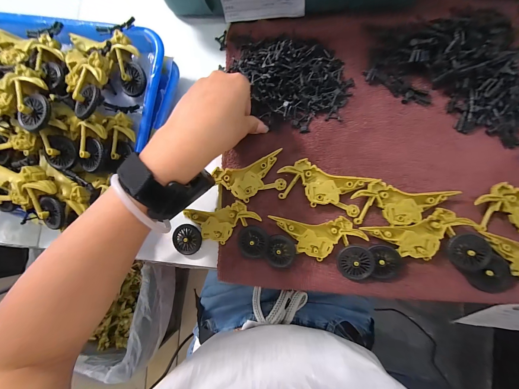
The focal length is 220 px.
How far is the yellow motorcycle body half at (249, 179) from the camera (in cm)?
27.1
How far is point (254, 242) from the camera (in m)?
0.257
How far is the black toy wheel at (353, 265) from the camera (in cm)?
24.4
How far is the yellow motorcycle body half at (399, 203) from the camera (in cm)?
24.6
